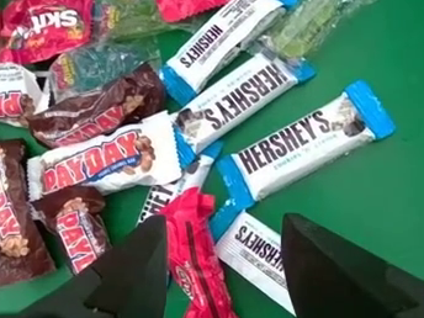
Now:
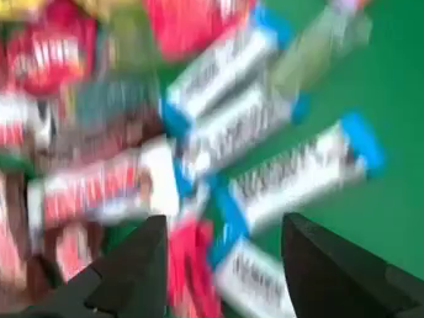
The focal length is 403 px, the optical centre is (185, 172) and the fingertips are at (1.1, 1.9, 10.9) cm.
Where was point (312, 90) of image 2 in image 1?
[317, 56]
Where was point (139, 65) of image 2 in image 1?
[140, 32]
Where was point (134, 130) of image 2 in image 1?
[134, 100]
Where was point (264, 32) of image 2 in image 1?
out of view
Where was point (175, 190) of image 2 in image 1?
[177, 160]
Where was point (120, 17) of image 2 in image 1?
out of view
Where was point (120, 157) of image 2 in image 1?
[119, 128]
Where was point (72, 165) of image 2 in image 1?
[71, 136]
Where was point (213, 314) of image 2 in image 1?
[216, 287]
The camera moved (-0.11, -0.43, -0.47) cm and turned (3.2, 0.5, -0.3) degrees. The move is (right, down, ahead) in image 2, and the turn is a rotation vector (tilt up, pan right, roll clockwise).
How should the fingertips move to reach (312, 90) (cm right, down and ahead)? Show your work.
Match in image 1: (317, 56)
Lens distortion: small
Corrected for the turn = (317, 56) rotated by (-3.2, -0.5, 0.3) degrees = (312, 81)
Disparity in y = 81 − 90 = -9 px, too small to triangulate
Depth by eye ≈ 24.2 cm
Right of the camera = (x − centre x) × depth ÷ focal length = (312 − 185) × 24.2 ÷ 403 = 7.6 cm
Down from the camera = (y − centre y) × depth ÷ focal length = (90 − 172) × 24.2 ÷ 403 = -4.9 cm
From the fingertips = (right, down, depth) − fingertips = (7.6, -4.9, 24.2) − (1.1, 1.9, 10.9) = (6.5, -6.8, 13.3) cm
Between the fingers? no
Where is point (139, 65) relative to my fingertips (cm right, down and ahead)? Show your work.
Match in image 1: (140, 32)
Lens distortion: small
Corrected for the turn = (140, 32) rotated by (-3.2, -0.5, 0.3) degrees = (138, 56)
Disparity in y = 56 − 65 = -9 px, too small to triangulate
Depth by eye ≈ 26.9 cm
Right of the camera = (x − centre x) × depth ÷ focal length = (139 − 185) × 26.9 ÷ 403 = -3.1 cm
Down from the camera = (y − centre y) × depth ÷ focal length = (65 − 172) × 26.9 ÷ 403 = -7.1 cm
From the fingertips = (right, down, depth) − fingertips = (-3.1, -7.1, 26.9) − (1.1, 1.9, 10.9) = (-4.2, -9.0, 16.0) cm
Between the fingers? no
